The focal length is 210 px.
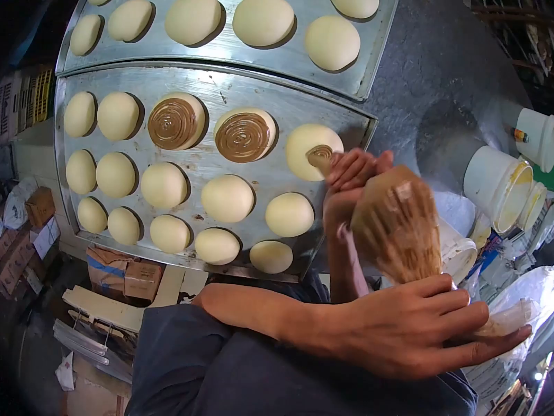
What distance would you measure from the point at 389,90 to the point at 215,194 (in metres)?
0.382

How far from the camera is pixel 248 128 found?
0.990 ft

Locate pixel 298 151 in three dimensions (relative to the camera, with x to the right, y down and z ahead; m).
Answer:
(0.035, -0.092, 0.341)

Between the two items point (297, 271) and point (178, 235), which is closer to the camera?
point (178, 235)

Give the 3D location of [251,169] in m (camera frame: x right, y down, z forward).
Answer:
(-0.049, -0.072, 0.392)

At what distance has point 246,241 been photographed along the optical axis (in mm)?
488

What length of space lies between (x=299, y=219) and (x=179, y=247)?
272mm

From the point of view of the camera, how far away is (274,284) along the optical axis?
1.614ft

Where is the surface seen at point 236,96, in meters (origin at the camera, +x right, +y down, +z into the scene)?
(-0.071, -0.187, 0.320)

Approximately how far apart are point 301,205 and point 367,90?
245mm

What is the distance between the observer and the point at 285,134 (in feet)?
1.185

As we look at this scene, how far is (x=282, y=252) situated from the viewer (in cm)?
45.7

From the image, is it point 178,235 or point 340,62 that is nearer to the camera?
point 340,62

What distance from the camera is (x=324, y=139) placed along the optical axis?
32.0cm

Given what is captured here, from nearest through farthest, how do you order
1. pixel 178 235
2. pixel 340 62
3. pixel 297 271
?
1. pixel 340 62
2. pixel 178 235
3. pixel 297 271

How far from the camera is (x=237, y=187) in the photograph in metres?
0.379

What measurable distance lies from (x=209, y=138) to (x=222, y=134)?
0.189 ft

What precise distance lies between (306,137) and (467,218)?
649mm

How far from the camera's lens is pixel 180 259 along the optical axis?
486 mm

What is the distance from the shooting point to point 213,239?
435 mm

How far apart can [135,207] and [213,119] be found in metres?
0.263

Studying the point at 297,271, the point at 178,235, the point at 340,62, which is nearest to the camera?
the point at 340,62
